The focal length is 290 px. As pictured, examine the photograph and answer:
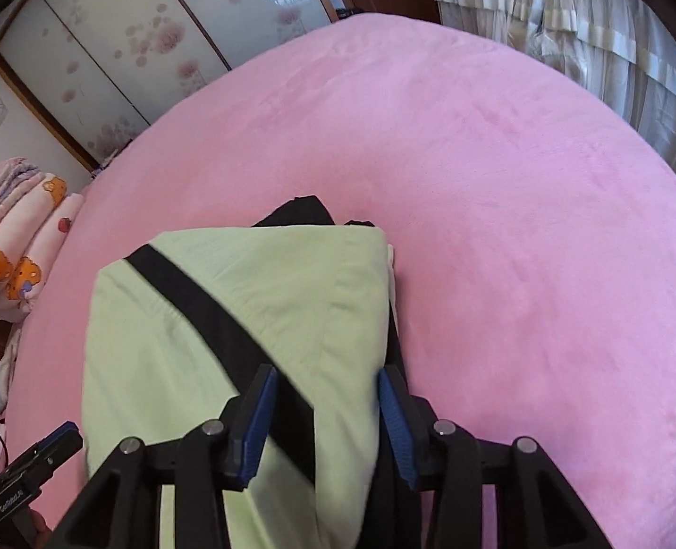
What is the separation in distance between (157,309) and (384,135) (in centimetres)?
23.7

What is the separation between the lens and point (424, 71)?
0.981ft

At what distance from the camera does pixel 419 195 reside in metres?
0.192

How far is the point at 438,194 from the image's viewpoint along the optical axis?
0.187 metres

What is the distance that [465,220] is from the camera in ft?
0.553

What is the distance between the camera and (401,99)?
10.81 inches

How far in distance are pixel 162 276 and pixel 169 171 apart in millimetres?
395

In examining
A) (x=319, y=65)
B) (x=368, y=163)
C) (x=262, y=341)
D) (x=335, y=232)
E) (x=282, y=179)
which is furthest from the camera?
(x=319, y=65)

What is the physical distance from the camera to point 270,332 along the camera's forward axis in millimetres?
127

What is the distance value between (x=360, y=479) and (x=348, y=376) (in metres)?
0.042

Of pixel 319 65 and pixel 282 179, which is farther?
pixel 319 65

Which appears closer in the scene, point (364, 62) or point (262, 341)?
point (262, 341)

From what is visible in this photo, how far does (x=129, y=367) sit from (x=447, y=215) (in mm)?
236

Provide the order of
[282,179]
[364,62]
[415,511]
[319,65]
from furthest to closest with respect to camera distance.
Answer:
[319,65] > [364,62] > [282,179] > [415,511]

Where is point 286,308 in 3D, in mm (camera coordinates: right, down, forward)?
(-24, 16, 131)

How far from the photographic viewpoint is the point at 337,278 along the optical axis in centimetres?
13.3

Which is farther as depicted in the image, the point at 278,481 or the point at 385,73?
the point at 385,73

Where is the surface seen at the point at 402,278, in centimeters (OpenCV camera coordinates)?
(3.7, 0.2, 16.4)

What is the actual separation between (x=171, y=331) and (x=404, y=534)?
0.165 meters

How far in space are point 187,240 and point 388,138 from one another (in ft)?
0.630

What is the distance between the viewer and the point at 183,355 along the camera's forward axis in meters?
0.142

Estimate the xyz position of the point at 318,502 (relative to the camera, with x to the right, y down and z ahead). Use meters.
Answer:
(-0.007, 0.086, 0.084)

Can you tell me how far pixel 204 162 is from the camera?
1.273 ft
